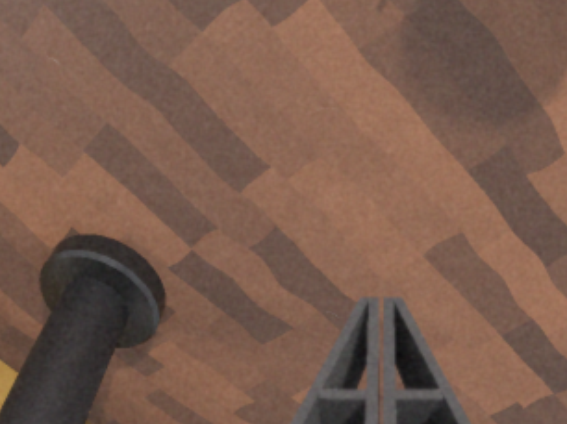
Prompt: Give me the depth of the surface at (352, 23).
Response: It's roughly 26.9 centimetres from the lens.

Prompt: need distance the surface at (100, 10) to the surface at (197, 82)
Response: The distance is about 6.5 centimetres.

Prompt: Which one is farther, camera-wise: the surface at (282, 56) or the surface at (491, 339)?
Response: Probably the surface at (491, 339).

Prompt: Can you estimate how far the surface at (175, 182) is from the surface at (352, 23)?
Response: That's roughly 13.9 centimetres.

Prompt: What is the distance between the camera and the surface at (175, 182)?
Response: Roughly 33.7 centimetres from the viewpoint.

